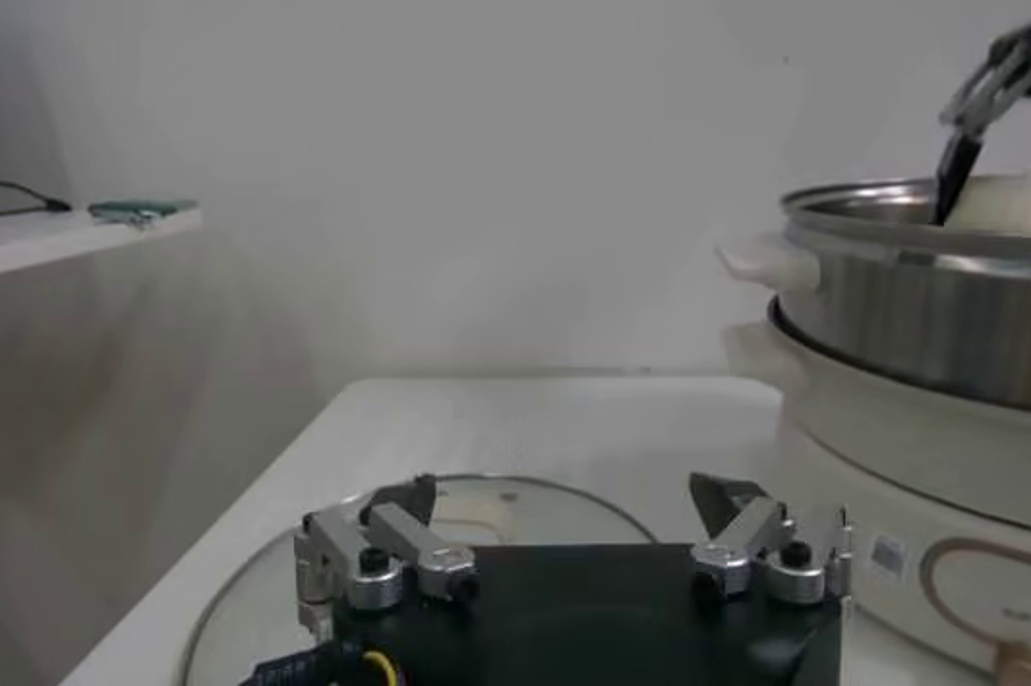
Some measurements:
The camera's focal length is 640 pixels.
Longest side of the white handle @ (778, 265) — how long?
I'd guess 49mm.
depth from camera for the white handle @ (778, 265)
344mm or so.
